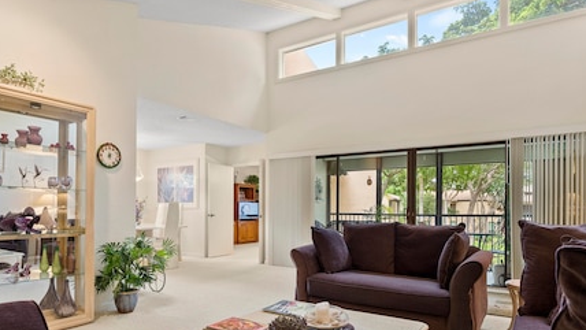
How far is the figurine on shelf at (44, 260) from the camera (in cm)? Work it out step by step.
Edges: (45, 247), (45, 277)
True size ≈ 26.2 cm
Apparent size = 277 - 247 = 30 px
Focal length ≈ 380 px
Depth = focal length · true size / apparent size = 380 · 26.2 / 30 = 331.9 cm
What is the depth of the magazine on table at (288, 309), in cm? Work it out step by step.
Edges: (266, 306), (311, 310)
True size ≈ 27.7 cm
Apparent size = √((311 - 266)² + (310 - 306)²) = 45 px
Depth = focal length · true size / apparent size = 380 · 27.7 / 45 = 233.9 cm
